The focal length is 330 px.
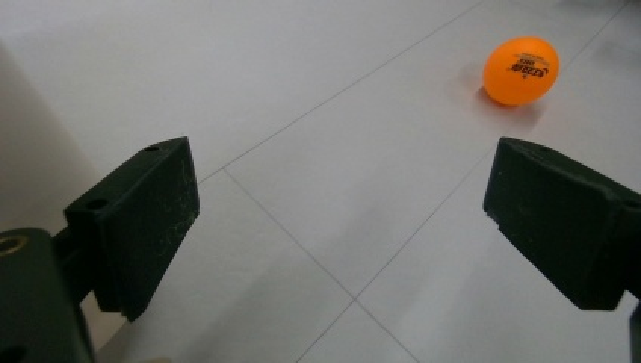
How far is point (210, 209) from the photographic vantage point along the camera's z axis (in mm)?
155

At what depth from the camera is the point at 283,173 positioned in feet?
0.56

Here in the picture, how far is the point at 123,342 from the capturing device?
121mm

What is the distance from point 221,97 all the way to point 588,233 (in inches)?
7.35

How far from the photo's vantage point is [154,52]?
0.22 meters

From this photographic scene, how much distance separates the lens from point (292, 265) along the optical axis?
0.14 m

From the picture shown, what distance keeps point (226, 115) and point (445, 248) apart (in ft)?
0.45

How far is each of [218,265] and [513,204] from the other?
0.11 meters

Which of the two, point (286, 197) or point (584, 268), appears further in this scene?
point (286, 197)

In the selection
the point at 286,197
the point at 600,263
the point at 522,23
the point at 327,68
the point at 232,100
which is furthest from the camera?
the point at 522,23

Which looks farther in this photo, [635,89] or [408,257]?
[635,89]

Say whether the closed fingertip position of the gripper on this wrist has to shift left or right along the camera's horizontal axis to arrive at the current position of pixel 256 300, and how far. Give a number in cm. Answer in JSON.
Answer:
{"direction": "left", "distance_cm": 3.1}

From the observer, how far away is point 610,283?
65 millimetres

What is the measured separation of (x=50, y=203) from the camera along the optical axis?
0.15m

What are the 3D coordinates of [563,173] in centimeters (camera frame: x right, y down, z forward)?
(5.2, -0.2, 7.0)

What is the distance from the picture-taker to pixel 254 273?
0.458ft

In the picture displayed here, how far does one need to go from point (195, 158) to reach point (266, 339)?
0.10 m

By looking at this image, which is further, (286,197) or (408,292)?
(286,197)

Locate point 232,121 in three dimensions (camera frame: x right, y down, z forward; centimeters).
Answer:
(-5.1, -3.4, 18.9)

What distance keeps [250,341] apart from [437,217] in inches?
4.03

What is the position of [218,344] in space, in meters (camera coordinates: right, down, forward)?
(-0.039, 0.061, 0.123)

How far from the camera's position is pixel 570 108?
218 millimetres

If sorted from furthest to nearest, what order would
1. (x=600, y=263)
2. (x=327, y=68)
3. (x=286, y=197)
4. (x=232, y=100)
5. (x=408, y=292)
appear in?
(x=327, y=68) > (x=232, y=100) > (x=286, y=197) > (x=408, y=292) > (x=600, y=263)

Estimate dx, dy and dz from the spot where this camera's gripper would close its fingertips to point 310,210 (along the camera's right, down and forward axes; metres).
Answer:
(-0.009, 0.019, 0.051)

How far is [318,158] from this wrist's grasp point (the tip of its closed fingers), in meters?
0.07

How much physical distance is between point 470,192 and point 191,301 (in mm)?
144

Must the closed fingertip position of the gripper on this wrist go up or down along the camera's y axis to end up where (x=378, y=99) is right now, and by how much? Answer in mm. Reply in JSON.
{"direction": "up", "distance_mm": 48}
